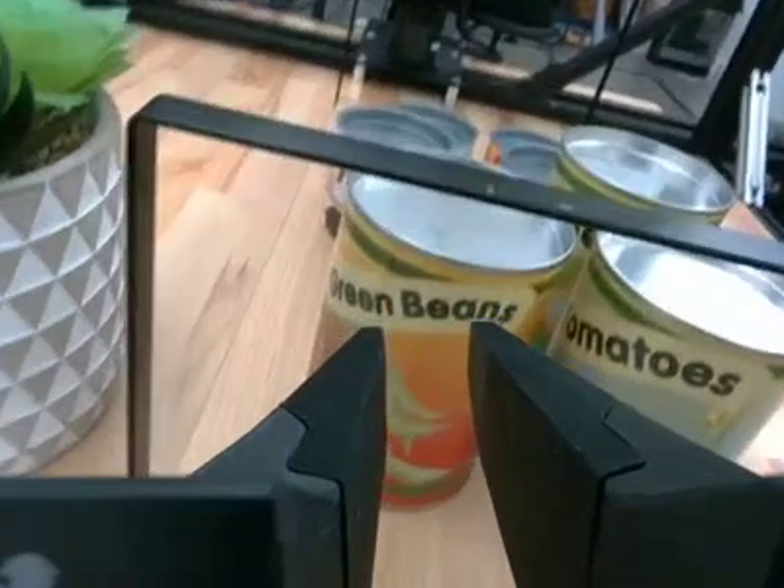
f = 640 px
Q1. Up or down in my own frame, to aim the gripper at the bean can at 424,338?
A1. down

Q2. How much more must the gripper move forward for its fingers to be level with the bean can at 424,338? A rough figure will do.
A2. approx. 6 centimeters

